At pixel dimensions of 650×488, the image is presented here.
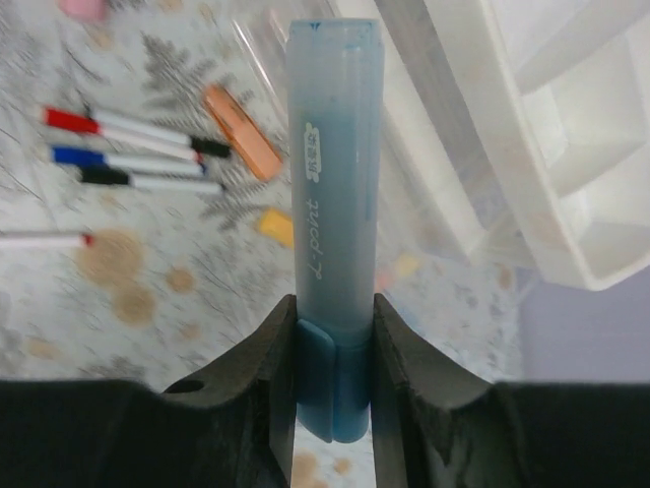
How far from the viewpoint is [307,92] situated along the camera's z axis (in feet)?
0.306

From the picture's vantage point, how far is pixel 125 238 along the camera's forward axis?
332 millimetres

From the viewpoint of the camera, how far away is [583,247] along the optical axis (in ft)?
0.878

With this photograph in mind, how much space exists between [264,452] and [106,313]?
30.2 cm

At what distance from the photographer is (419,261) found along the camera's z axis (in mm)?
491

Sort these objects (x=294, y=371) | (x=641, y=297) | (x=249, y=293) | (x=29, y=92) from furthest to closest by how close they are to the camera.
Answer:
(x=641, y=297), (x=249, y=293), (x=29, y=92), (x=294, y=371)

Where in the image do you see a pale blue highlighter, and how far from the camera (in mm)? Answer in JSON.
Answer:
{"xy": [332, 203], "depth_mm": 101}

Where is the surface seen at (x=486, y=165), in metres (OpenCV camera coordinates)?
(0.101, -0.049, 0.272)

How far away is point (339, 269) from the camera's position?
0.108 metres

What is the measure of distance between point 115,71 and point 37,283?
158mm

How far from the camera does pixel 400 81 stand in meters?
0.260

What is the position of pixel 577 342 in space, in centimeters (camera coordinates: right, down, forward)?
(32.0, 12.4, 54.4)

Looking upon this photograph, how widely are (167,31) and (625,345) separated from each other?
563mm

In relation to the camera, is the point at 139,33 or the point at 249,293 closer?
the point at 139,33

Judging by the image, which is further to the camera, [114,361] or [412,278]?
[412,278]

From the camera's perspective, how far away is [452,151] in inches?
11.11

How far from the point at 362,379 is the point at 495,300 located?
19.63 inches

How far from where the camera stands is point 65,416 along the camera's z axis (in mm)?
33
